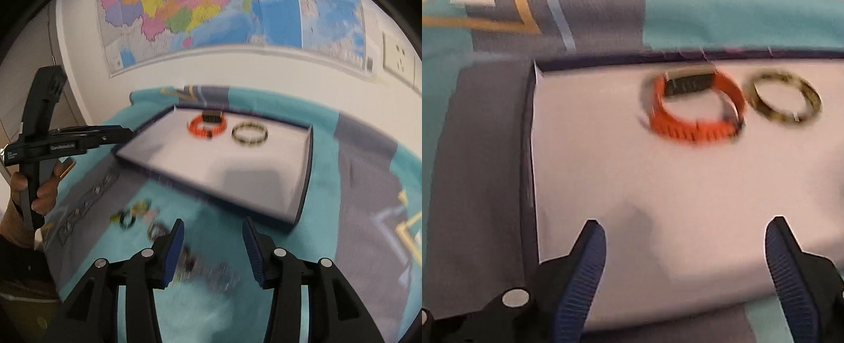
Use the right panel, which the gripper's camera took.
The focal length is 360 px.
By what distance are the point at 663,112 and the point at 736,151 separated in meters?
0.055

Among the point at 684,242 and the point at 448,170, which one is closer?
the point at 684,242

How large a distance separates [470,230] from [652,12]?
0.803 ft

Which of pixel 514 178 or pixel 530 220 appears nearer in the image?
pixel 530 220

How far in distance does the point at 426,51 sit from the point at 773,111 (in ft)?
1.049

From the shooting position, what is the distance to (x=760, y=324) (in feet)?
0.534

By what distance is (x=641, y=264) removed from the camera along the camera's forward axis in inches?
7.20

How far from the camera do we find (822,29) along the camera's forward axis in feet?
1.129

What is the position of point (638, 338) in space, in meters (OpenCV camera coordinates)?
(0.001, 0.079, 0.159)

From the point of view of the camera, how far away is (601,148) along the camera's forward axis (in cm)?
23.0

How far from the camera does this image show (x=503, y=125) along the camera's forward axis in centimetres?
24.0

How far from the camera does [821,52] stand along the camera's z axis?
277 mm

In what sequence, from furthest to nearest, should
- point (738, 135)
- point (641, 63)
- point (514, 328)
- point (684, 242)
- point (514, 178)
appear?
point (641, 63) > point (738, 135) > point (514, 178) > point (684, 242) > point (514, 328)

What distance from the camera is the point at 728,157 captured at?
0.230 m

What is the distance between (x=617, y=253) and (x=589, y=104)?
4.53 inches

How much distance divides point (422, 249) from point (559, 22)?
0.229 metres

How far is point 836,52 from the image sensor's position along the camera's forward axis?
27.8cm

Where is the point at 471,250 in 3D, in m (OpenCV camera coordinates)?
(-0.089, 0.044, 0.181)

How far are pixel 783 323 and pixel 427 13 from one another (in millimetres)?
368

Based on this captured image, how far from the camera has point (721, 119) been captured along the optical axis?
0.251 meters

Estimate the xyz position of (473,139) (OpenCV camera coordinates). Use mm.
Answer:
(-109, -19, 230)

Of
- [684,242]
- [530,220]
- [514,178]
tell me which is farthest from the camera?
[514,178]
